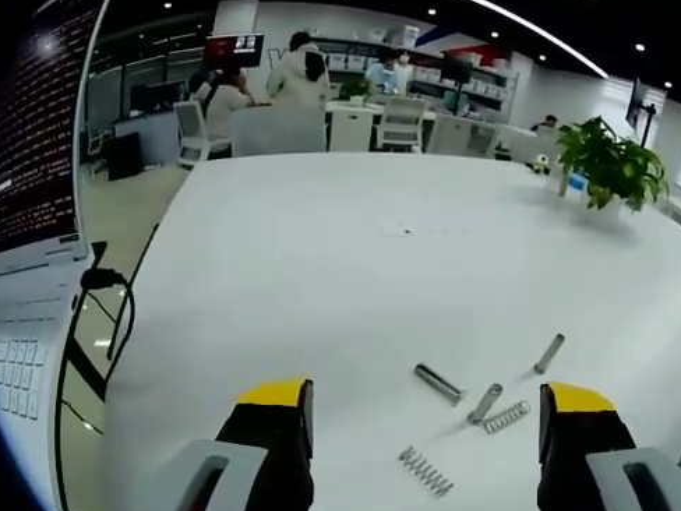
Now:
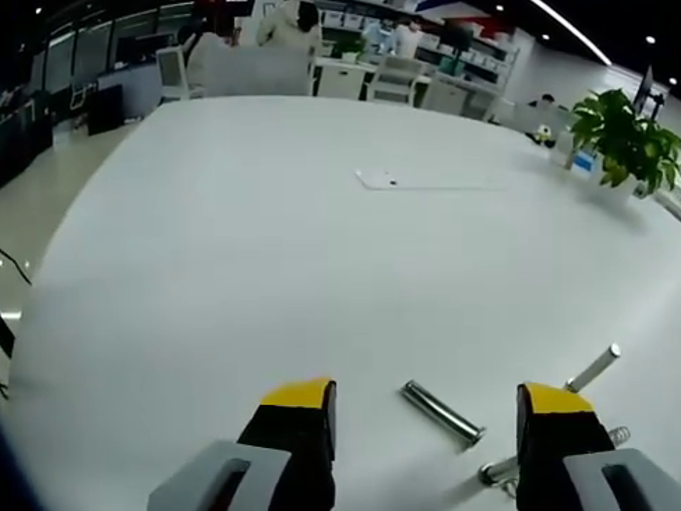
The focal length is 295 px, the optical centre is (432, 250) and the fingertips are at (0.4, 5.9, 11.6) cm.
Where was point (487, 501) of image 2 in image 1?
[473, 434]
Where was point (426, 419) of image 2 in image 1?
[430, 387]
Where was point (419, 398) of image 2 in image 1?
[425, 374]
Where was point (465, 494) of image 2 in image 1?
[457, 430]
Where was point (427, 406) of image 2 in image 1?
[431, 379]
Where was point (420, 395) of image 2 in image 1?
[427, 372]
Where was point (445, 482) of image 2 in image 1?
[444, 422]
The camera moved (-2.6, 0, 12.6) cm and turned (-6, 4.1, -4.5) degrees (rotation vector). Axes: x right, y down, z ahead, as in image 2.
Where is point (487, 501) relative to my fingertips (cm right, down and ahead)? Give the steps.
Match in image 1: (473, 434)
Lens distortion: too large to triangulate
Estimated depth ≈ 12.8 cm
Right of the camera ≈ 3.3 cm
Down from the camera ≈ 15.2 cm
From the fingertips = (right, down, depth) - fingertips = (3.3, 15.2, 12.8) - (0.4, 5.9, 11.6) = (2.9, 9.3, 1.2) cm
Would closing now pinch that exact spot? no
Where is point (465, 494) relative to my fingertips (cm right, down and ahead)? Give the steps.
Match in image 1: (457, 430)
Lens distortion: too large to triangulate
Estimated depth ≈ 13.0 cm
Right of the camera ≈ 2.0 cm
Down from the camera ≈ 14.5 cm
From the fingertips = (right, down, depth) - fingertips = (2.0, 14.5, 13.0) - (0.4, 5.9, 11.6) = (1.6, 8.6, 1.4) cm
Would closing now pinch that exact spot? no
